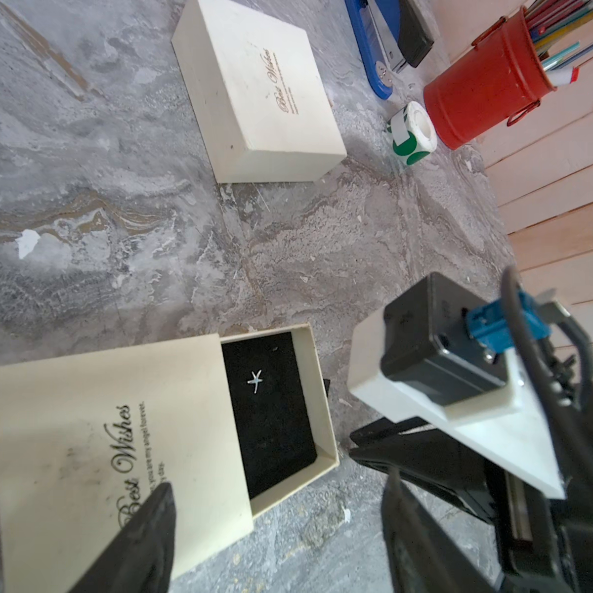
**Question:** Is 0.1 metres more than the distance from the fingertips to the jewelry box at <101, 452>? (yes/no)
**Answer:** yes

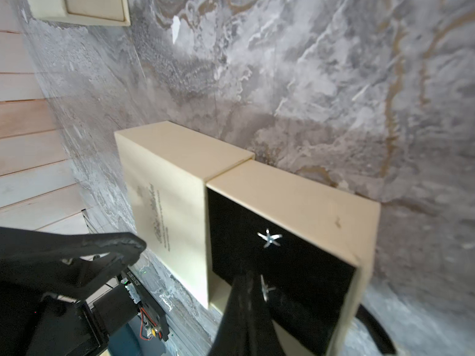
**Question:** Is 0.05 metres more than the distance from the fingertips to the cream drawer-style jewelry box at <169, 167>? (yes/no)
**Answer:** no

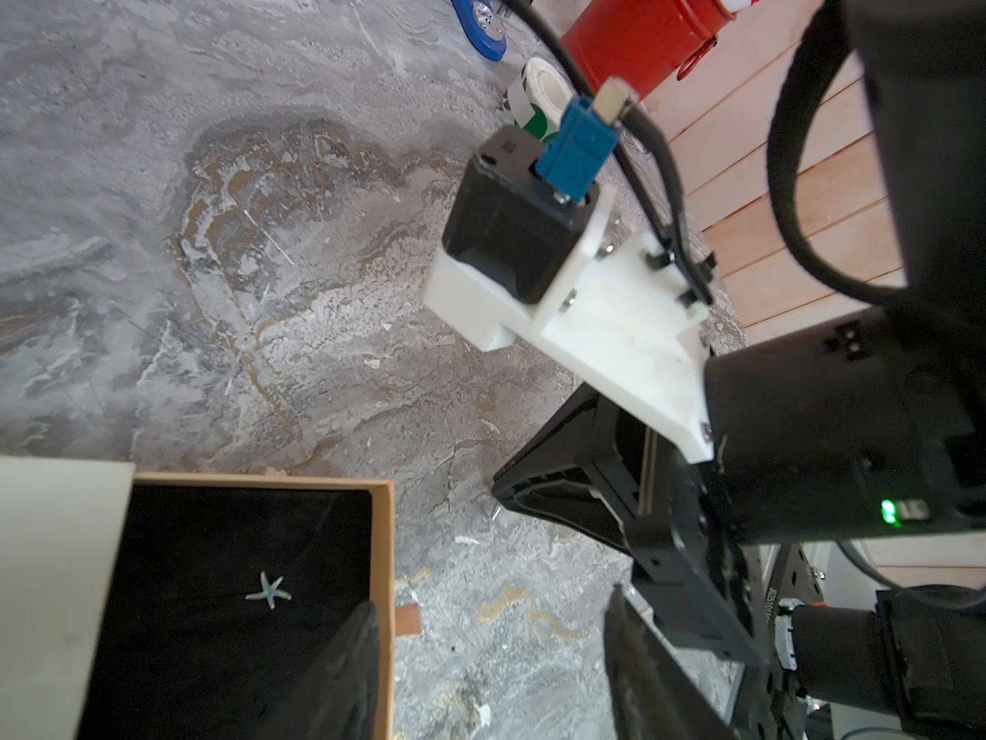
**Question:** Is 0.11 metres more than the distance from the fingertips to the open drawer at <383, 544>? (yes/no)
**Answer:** yes

